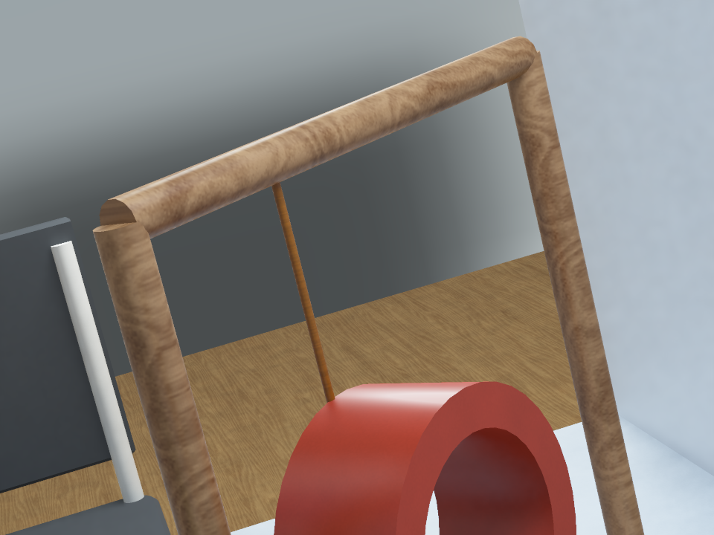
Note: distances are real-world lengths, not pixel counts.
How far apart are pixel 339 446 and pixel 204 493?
2.05 inches

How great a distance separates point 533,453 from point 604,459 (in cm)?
13.0

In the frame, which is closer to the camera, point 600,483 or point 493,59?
point 493,59

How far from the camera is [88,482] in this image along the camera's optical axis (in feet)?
12.718

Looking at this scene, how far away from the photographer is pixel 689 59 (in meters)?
0.856

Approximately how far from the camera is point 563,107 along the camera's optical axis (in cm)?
106.9

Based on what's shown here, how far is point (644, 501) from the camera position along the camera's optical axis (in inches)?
38.55

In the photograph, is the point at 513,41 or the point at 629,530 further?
the point at 629,530

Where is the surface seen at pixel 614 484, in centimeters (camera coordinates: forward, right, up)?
(67.9, 10.6, -9.0)

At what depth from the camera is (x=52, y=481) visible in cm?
395.1

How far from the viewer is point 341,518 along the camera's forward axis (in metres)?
0.507

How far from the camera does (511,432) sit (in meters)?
0.546

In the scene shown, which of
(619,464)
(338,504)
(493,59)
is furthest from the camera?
(619,464)

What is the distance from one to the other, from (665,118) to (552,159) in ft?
0.913

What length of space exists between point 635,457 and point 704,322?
148mm

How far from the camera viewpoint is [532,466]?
0.560 metres

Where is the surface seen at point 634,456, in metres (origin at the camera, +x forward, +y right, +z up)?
(1.054, 0.178, -0.121)

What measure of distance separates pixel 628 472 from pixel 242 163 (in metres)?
0.254

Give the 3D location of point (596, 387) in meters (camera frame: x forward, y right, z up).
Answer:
(0.670, 0.097, -0.049)

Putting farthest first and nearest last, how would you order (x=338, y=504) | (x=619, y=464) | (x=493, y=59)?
(x=619, y=464) > (x=493, y=59) > (x=338, y=504)

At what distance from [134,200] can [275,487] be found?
309.1cm

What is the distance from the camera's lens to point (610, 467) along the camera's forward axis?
677mm
